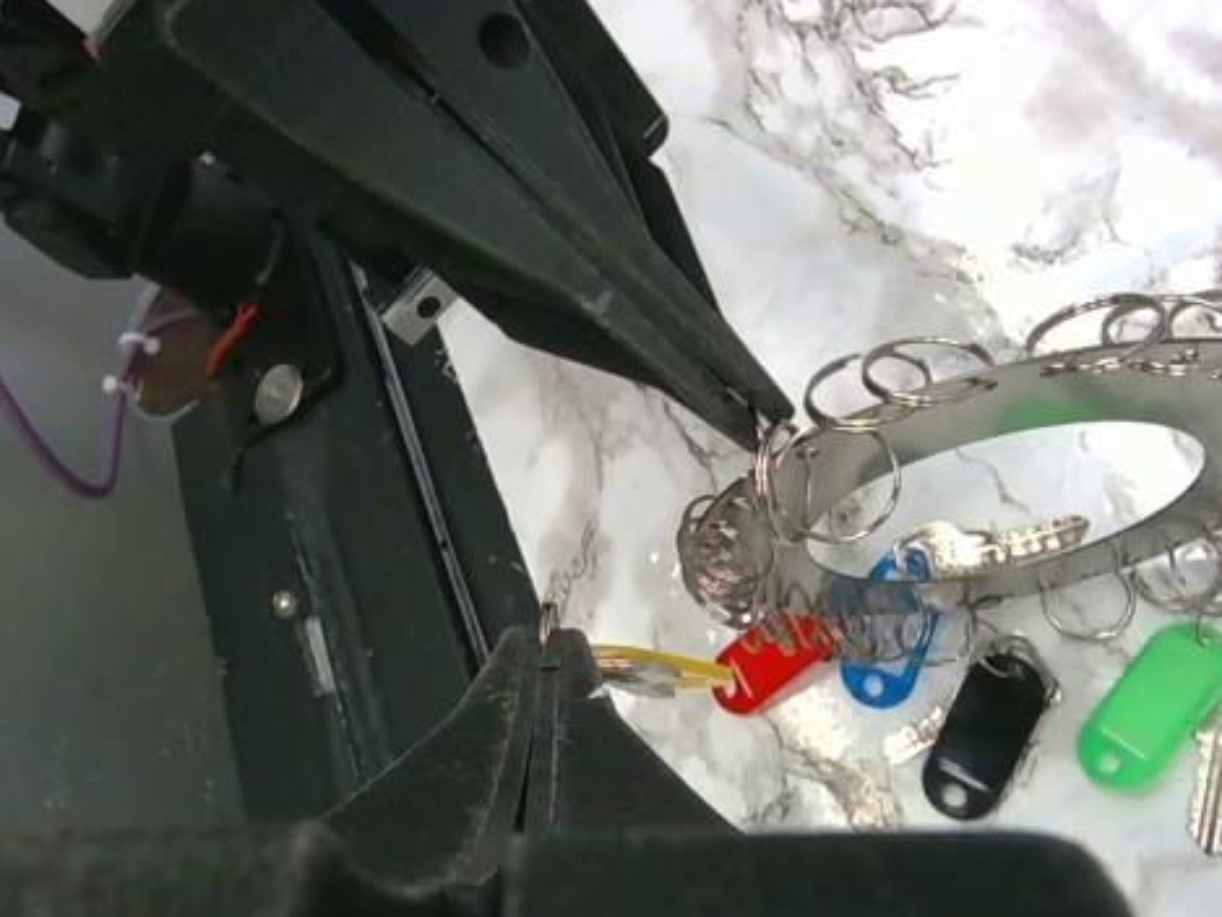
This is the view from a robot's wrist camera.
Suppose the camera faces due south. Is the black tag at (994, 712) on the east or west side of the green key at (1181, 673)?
east

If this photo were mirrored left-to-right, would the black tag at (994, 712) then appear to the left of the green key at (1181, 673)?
no

